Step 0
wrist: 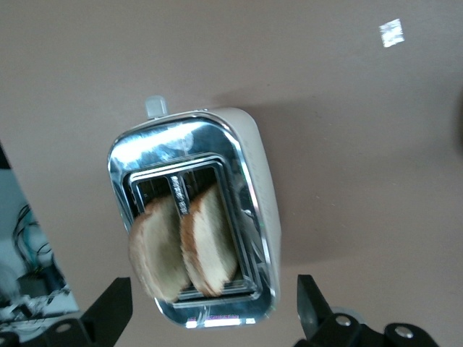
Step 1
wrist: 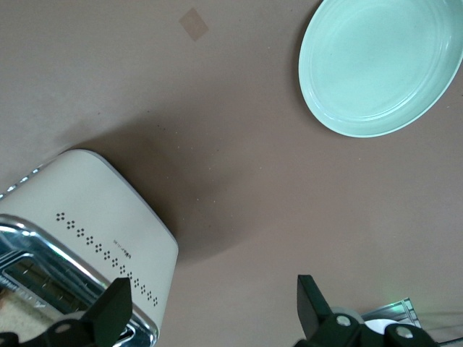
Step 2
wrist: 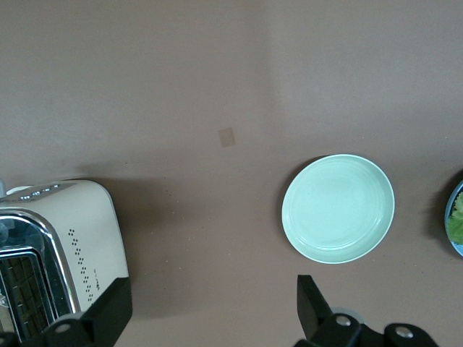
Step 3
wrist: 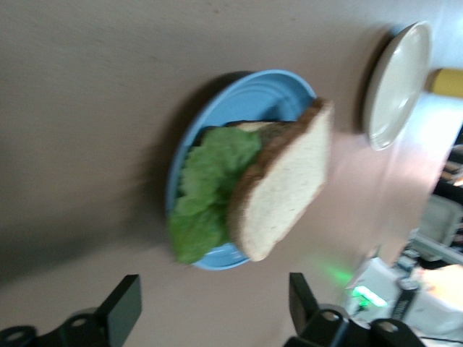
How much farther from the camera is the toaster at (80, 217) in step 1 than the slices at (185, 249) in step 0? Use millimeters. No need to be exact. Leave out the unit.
56

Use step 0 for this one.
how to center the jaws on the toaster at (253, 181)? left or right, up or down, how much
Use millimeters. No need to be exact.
30 right and 47 up

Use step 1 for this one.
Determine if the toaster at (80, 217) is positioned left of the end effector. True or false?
True

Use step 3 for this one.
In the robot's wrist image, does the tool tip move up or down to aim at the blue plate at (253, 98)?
up

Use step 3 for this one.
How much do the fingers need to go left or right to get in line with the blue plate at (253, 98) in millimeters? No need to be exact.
27 right

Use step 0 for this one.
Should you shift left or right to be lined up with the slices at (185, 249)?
left

